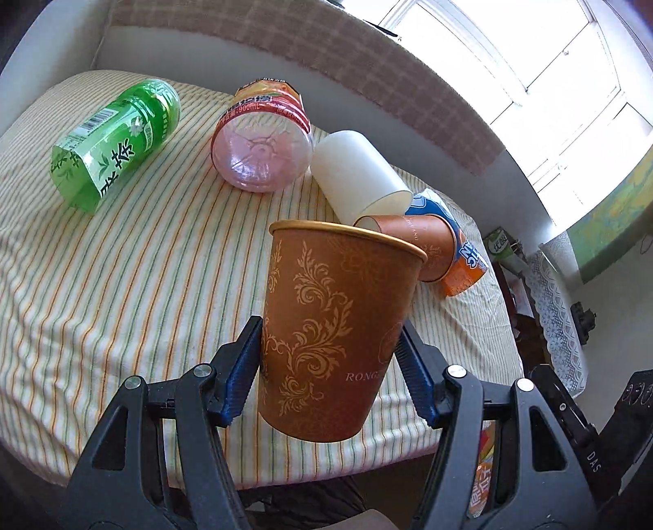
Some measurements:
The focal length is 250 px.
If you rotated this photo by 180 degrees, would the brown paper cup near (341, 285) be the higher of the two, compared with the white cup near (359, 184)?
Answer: yes
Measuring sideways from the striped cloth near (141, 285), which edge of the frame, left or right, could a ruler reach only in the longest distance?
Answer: right
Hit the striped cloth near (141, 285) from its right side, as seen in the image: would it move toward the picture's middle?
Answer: no
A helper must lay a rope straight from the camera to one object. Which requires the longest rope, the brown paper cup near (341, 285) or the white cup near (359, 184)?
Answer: the white cup
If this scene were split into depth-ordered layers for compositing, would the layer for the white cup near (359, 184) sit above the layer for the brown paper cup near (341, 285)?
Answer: no
